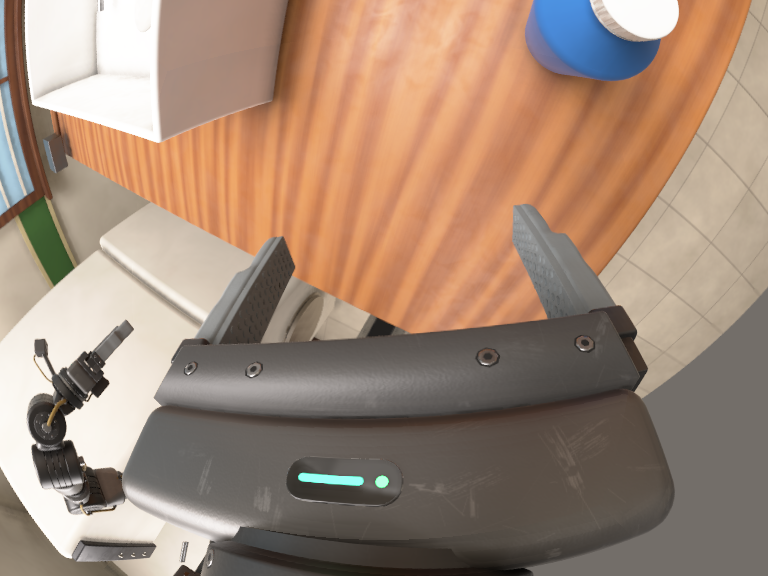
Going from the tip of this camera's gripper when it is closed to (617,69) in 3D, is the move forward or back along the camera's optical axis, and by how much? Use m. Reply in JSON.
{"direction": "back", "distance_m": 0.038}

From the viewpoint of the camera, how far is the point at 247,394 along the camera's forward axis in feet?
0.202

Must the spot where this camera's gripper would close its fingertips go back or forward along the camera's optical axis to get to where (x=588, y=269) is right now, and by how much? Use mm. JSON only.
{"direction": "back", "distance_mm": 60}

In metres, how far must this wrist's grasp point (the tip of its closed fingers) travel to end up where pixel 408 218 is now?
0.299

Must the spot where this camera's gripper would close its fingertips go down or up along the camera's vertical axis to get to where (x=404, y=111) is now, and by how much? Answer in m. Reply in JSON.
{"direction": "up", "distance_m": 0.187}

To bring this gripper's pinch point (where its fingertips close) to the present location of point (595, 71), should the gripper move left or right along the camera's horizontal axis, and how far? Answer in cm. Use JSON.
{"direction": "right", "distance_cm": 11.2}

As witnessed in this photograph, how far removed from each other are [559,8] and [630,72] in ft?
0.176

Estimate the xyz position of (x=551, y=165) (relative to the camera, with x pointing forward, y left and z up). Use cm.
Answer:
(31.9, -19.4, 14.2)

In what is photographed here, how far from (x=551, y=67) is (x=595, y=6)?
0.520ft

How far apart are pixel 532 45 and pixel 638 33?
0.170 metres

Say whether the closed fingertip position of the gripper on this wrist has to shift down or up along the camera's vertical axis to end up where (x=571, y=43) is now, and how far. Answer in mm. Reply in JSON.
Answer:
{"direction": "up", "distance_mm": 104}

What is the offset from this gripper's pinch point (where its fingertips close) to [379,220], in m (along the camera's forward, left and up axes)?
(0.308, 0.013, 0.073)

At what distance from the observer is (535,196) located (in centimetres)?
35.0

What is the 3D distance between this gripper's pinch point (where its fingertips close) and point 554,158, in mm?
278

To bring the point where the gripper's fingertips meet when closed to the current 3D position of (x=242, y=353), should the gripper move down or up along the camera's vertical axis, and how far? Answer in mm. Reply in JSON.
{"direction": "down", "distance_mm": 41}

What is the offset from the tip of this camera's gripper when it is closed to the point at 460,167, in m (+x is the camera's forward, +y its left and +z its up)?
(0.215, -0.087, 0.123)

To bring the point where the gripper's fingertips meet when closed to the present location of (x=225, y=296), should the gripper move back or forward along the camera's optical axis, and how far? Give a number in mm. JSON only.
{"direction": "back", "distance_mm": 32}

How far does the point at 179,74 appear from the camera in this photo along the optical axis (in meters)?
0.221

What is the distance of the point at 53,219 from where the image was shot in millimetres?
1094

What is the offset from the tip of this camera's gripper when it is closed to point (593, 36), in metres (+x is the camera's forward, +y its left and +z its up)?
(-0.052, -0.096, 0.098)
